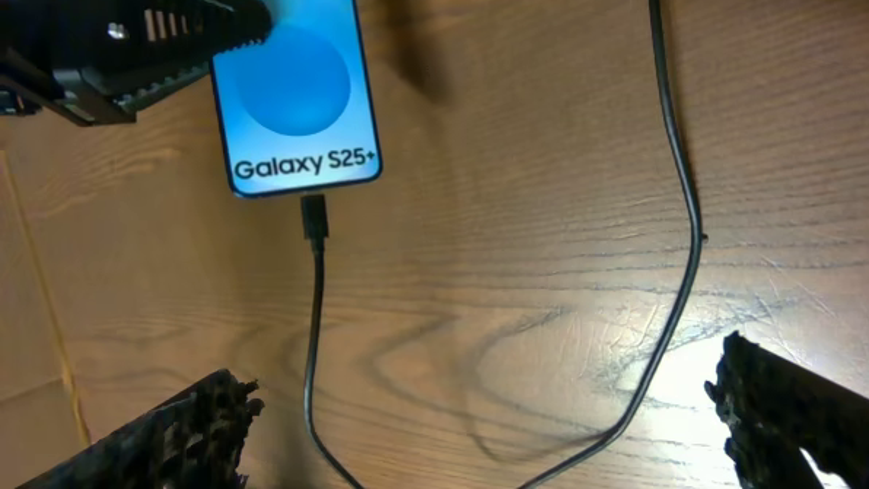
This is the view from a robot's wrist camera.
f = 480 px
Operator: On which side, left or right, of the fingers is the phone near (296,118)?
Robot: left
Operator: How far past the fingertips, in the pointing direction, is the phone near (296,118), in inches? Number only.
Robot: 6.3
